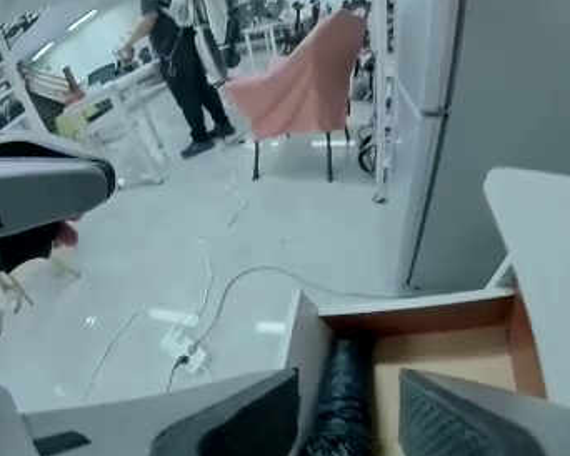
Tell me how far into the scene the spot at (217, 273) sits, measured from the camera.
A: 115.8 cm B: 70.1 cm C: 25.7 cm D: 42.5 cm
A
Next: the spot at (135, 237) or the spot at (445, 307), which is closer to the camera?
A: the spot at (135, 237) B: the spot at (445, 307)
B
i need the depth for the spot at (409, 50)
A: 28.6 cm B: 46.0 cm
B
